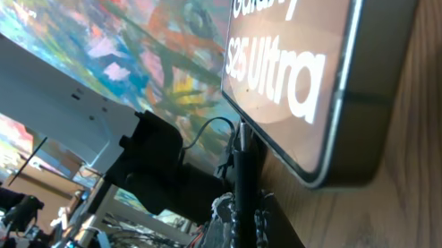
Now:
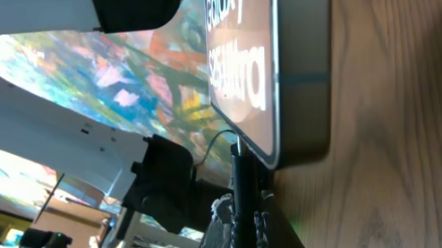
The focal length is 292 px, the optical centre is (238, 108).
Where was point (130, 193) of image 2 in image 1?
[114, 167]
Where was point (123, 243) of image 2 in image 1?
[93, 217]
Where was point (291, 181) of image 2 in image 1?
[279, 176]
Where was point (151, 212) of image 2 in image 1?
[134, 190]
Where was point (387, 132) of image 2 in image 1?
[388, 139]
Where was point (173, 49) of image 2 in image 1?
[172, 29]
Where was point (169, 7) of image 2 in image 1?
out of view
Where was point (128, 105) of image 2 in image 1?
[117, 79]
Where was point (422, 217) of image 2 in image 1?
[415, 228]
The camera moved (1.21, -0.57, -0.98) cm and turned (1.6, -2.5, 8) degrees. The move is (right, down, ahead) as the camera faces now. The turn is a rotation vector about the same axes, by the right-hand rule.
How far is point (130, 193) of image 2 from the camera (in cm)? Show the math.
Match in image 1: (114, 167)
Lens distortion: small
Without the rotation = (114, 167) rotated by (-1.6, 2.5, -8) degrees = (138, 190)
Parallax in x = 138 - 130 = 8 px, too small to triangulate
Depth ~ 31.2 cm
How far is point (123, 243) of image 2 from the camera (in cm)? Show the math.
Match in image 1: (93, 217)
Lens distortion: small
Without the rotation = (93, 217) rotated by (-1.6, 2.5, -8) degrees = (124, 242)
Parallax in x = 124 - 123 = 1 px, too small to triangulate
Depth ~ 135.6 cm
